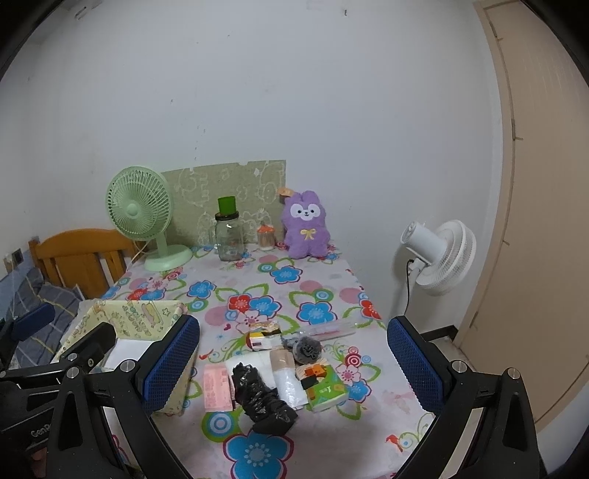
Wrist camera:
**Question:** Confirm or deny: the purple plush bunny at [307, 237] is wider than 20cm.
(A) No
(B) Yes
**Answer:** (A)

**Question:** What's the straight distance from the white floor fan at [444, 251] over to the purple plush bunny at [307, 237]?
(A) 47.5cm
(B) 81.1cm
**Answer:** (A)

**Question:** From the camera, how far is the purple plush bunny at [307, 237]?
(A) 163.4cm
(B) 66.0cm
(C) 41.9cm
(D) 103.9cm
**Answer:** (B)

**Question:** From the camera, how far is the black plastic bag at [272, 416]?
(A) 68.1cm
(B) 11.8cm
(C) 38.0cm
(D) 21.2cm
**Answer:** (D)

